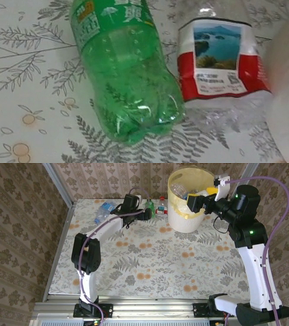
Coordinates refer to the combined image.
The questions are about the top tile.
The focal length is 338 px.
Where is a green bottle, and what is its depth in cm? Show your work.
Location: (121, 62)
Opposite edges: (80, 54), (155, 27)
Size in pixels = sqrt((155 - 80)**2 + (54 - 27)**2) = 80 px
Physical size ~ 5.6 cm
Distance = focal length * physical size / size in pixels = 338 * 5.6 / 80 = 23.7 cm
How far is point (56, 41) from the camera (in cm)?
28.2
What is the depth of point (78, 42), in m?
0.24
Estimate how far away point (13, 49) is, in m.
0.27
